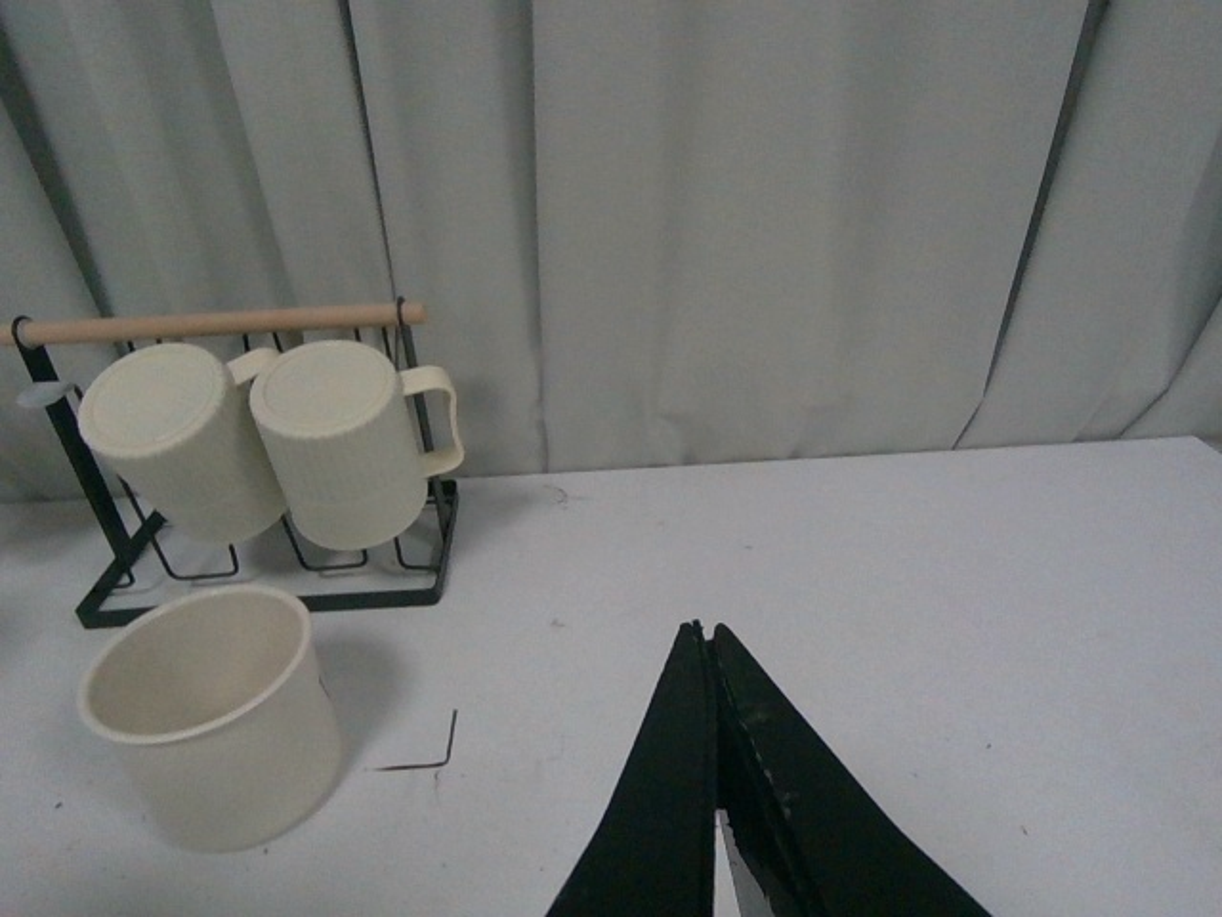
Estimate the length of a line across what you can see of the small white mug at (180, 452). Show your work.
True size ≈ 10.8 cm
Edge pixels: (174, 345), (186, 532)
Size in the image = √((186 − 174)² + (532 − 345)²) = 187 px
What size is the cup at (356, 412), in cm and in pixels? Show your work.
True size ≈ 11.6 cm
Edge pixels: (329, 341), (402, 530)
Size in the image = √((402 − 329)² + (530 − 341)²) = 203 px
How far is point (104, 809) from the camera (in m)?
0.371
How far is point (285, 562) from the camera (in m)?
0.525
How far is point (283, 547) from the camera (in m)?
0.538
